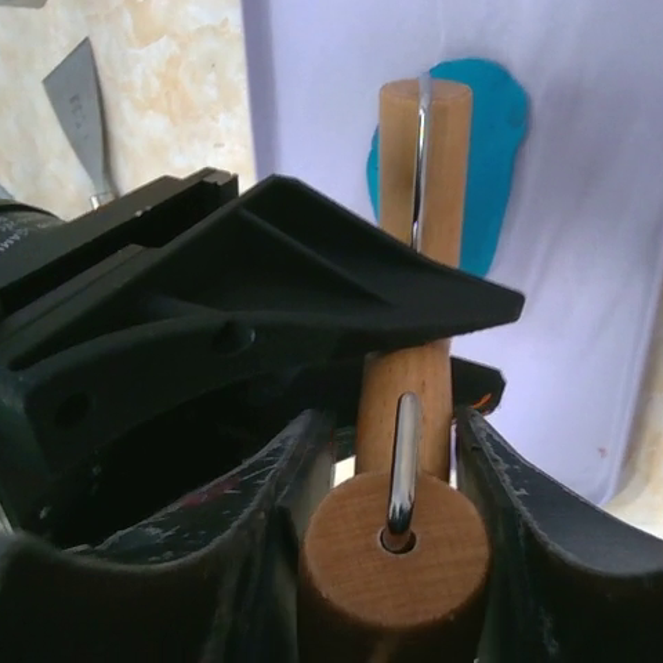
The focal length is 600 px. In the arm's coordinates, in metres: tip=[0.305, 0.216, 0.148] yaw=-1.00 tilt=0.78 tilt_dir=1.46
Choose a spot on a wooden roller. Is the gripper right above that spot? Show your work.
Wooden roller: at (392, 569)
Spot straight below the gripper: (591, 285)
Gap right in the image ~ 0.039 m (as if seen from straight overhead; perspective puts the point's pixel left of the landing spot)
Gap up in the image ~ 0.013 m (as if seen from straight overhead; perspective puts the point's pixel below the landing spot)
Image right, in the arm's axes = (cos(yaw), sin(yaw)) = (cos(-1.00), sin(-1.00)) = (0.540, -0.841)
Image up, in the arm's axes = (-sin(yaw), cos(yaw)) = (0.841, 0.540)
Move = gap right * image right + gap up * image up = 0.039 * (0.540, -0.841) + 0.013 * (0.841, 0.540) = (0.032, -0.026) m
New position = tip + move = (0.305, 0.216) + (0.032, -0.026) = (0.337, 0.190) m
Distance to move = sqrt(0.032**2 + (-0.026)**2) = 0.041 m
Lined up (within 0.02 m)? 0.041 >= 0.02, so no
